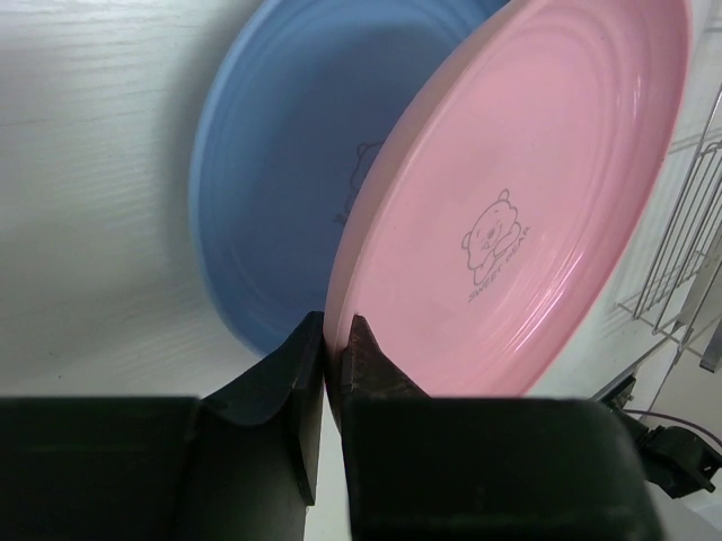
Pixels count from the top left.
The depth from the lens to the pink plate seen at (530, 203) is 19.4cm.
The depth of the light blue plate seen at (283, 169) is 18.7cm.
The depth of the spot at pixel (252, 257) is 19.3cm.
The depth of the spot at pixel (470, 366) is 22.6cm.
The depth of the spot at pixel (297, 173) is 19.2cm.
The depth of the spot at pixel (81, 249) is 15.8cm.
